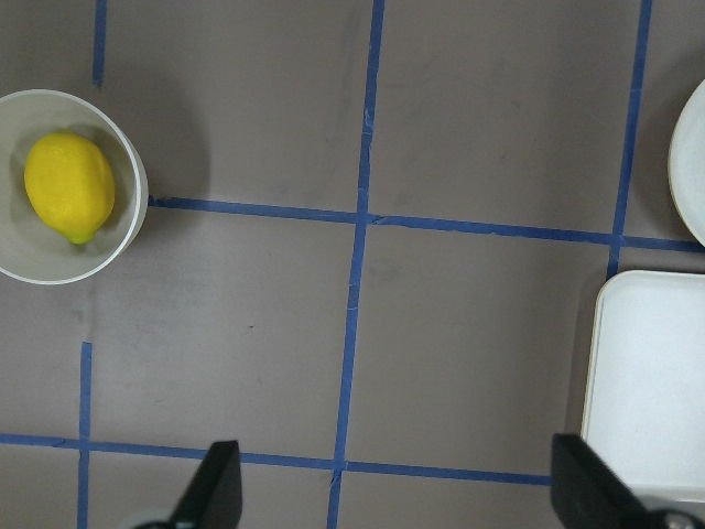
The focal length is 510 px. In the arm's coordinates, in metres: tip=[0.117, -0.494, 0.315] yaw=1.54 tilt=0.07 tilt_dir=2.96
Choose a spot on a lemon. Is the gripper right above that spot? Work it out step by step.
Lemon: at (69, 184)
Spot straight below the gripper: (365, 310)
Offset right in the picture ~ -0.236 m
Offset up in the picture ~ 0.117 m
Picture right, in the arm's axes = (cos(yaw), sin(yaw)) = (cos(1.54), sin(1.54)) = (0.031, 1.000)
Picture up, in the arm's axes = (-sin(yaw), cos(yaw)) = (-1.000, 0.031)
Move = offset right * picture right + offset up * picture up = -0.236 * (0.031, 1.000) + 0.117 * (-1.000, 0.031) = (-0.124, -0.232) m
New position = tip + move = (0.117, -0.494) + (-0.124, -0.232) = (-0.007, -0.726) m
Distance to move = sqrt((-0.124)**2 + (-0.232)**2) = 0.263 m
Lined up (within 0.02 m)? 0.263 >= 0.02, so no
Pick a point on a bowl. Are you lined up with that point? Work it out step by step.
Bowl: at (38, 256)
Spot straight below the gripper: (365, 310)
Offset right in the picture ~ -0.280 m
Offset up in the picture ~ 0.060 m
Picture right, in the arm's axes = (cos(yaw), sin(yaw)) = (cos(1.54), sin(1.54)) = (0.031, 1.000)
Picture up, in the arm's axes = (-sin(yaw), cos(yaw)) = (-1.000, 0.031)
Move = offset right * picture right + offset up * picture up = -0.280 * (0.031, 1.000) + 0.060 * (-1.000, 0.031) = (-0.069, -0.278) m
New position = tip + move = (0.117, -0.494) + (-0.069, -0.278) = (0.048, -0.772) m
Distance to move = sqrt((-0.069)**2 + (-0.278)**2) = 0.286 m
Lined up (within 0.02 m)? 0.286 >= 0.02, so no
